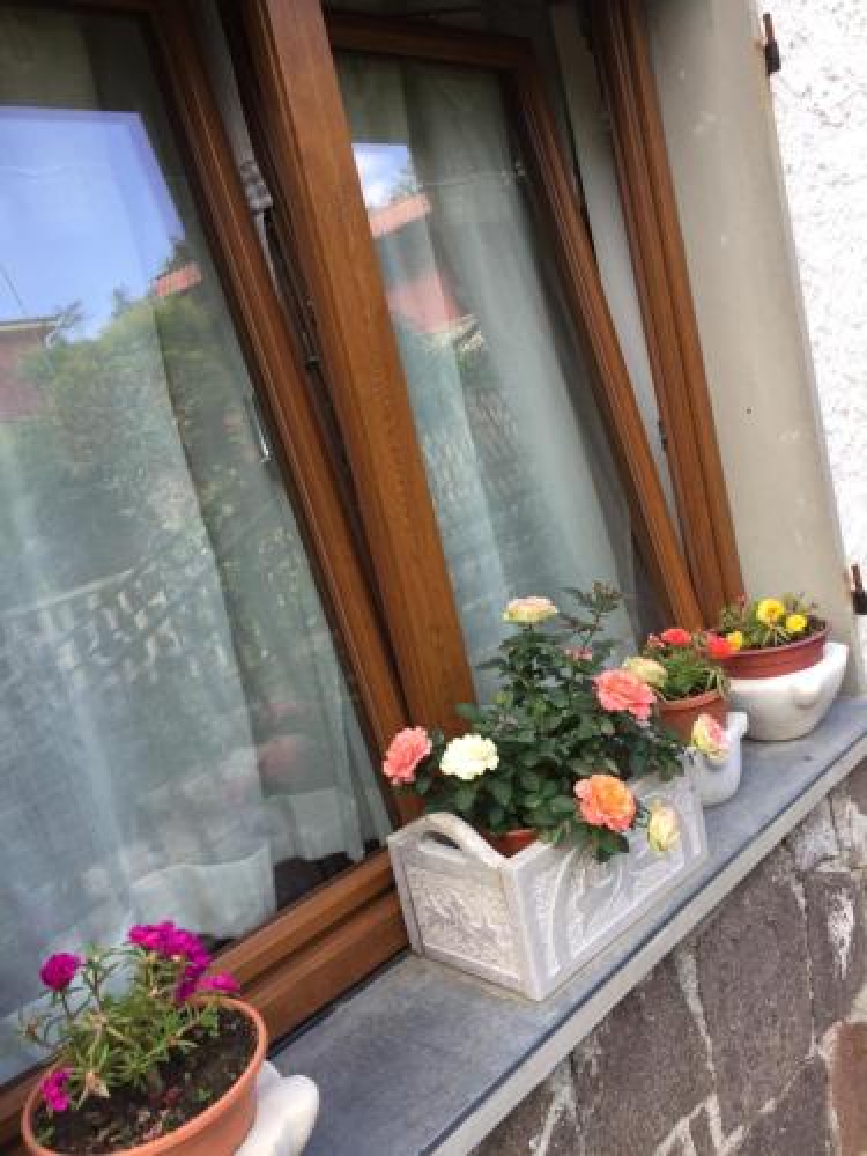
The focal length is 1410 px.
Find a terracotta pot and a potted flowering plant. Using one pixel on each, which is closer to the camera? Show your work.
Terracotta pot: at (777, 657), depth ~ 183.5 cm
Potted flowering plant: at (542, 808), depth ~ 144.1 cm
Depths: 144.1 < 183.5
Closer: potted flowering plant
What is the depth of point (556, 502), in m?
1.884
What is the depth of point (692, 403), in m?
1.947
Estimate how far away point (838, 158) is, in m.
1.889
